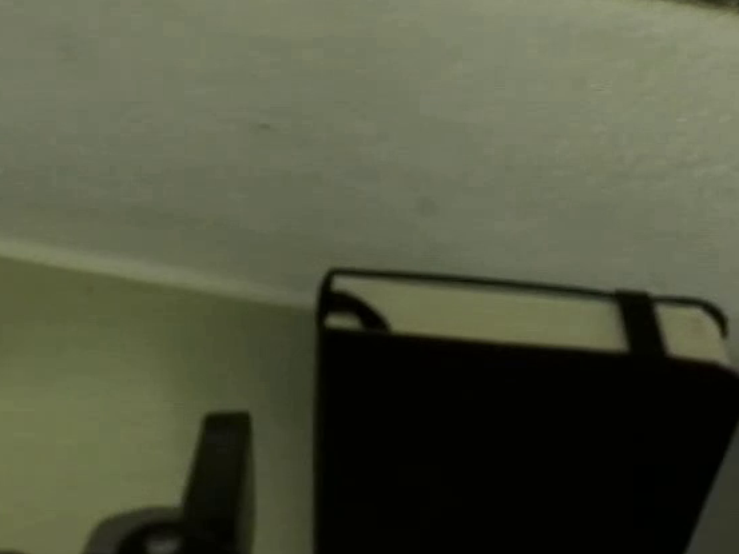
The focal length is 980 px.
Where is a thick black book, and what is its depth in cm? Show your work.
Pixel: (527, 405)
Opposite edges: (317, 459), (707, 491)
Size in pixels = sqrt((707 - 317)**2 + (491 - 459)**2) = 391 px
Actual size ~ 7.2 cm
Depth = focal length * actual size / size in pixels = 980 * 7.2 / 391 = 18.0 cm
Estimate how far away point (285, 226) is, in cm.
18.7
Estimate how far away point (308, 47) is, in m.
0.25
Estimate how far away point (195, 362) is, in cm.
18.2
